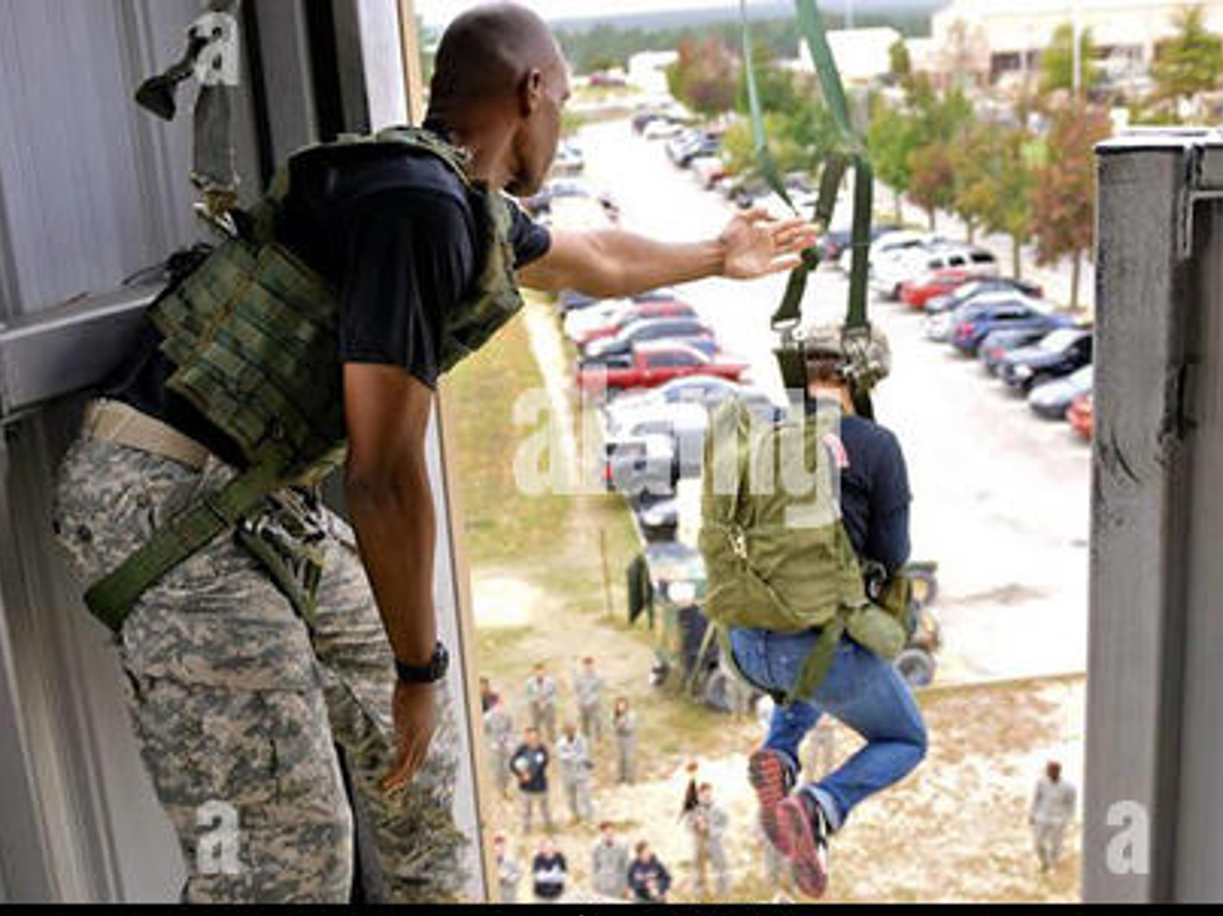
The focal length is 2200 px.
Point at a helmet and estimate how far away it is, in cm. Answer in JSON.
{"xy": [851, 350], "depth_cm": 478.7}
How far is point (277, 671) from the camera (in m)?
4.49
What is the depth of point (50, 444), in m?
4.58
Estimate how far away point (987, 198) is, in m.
6.27
